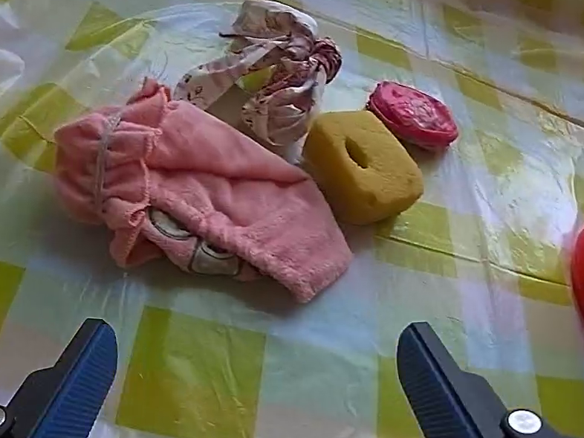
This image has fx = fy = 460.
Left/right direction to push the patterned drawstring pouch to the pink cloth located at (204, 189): left.
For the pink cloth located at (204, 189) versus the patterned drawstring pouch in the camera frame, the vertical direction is down.
